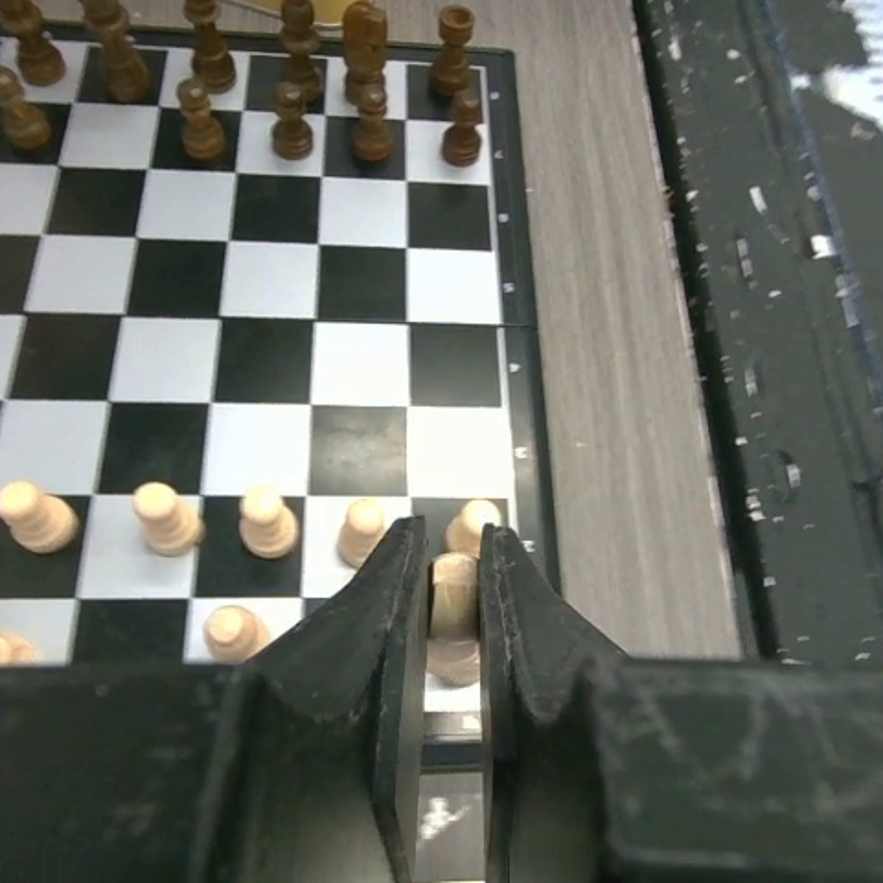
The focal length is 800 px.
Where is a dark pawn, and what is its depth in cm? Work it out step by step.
Location: (462, 138)
Endpoints: (461, 91), (461, 166)
Span in the image = 166 − 91 = 75 px
Physical span ≈ 2.7 cm
Distance from the camera = focal length × physical span ÷ span in the image = 800 × 2.7 ÷ 75 = 28.8 cm
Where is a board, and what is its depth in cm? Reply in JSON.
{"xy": [94, 317], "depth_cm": 26.3}
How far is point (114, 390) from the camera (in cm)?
25.3
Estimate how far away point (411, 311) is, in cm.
27.7
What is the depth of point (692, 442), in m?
0.287
